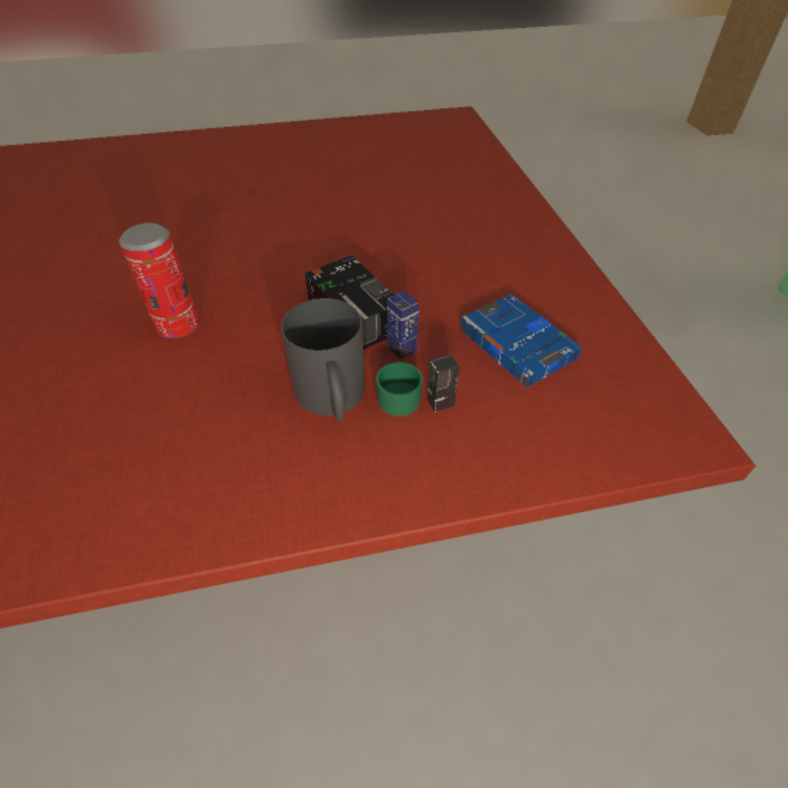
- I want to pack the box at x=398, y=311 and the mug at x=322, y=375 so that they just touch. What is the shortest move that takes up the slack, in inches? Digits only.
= 2
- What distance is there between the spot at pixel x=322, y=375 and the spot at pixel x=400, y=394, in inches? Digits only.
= 3
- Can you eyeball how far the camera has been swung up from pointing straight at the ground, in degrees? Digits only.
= 42
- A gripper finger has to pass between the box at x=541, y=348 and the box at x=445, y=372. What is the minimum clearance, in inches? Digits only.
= 3
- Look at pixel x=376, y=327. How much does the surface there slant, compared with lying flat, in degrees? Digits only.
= 90
